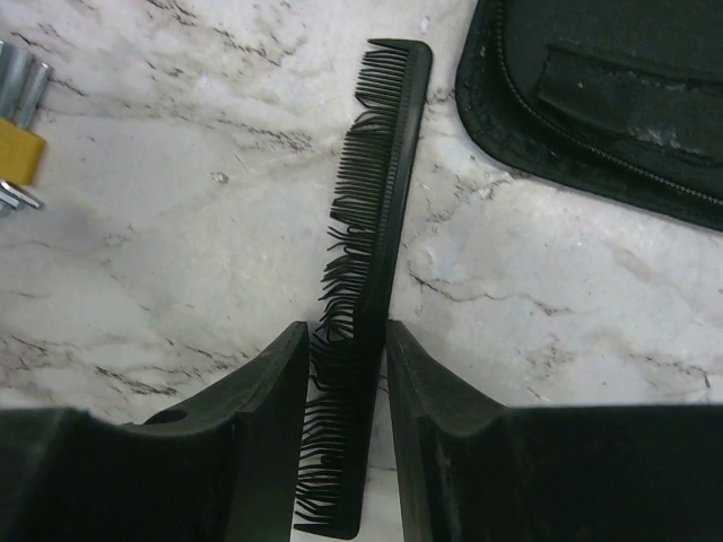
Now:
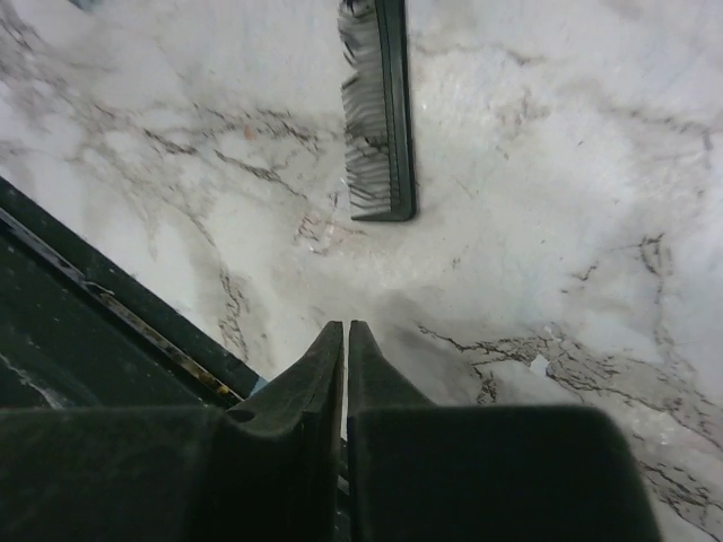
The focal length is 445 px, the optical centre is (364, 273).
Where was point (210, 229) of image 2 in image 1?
hidden
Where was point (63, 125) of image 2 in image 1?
out of view
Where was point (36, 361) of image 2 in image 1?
out of view
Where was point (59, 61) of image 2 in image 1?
out of view
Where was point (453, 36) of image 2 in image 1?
[481, 285]
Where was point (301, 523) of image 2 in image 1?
on the gripper
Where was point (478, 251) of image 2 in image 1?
hidden
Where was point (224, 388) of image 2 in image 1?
out of view
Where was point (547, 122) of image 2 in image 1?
[574, 366]
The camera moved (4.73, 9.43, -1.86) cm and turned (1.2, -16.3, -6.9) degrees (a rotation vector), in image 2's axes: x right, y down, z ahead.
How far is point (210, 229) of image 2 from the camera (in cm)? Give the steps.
In image 1: hidden, so can't triangulate
Estimated depth ≈ 19.5 cm
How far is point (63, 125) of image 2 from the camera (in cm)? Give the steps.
In image 1: out of view, so can't triangulate
Estimated depth ≈ 21.8 cm
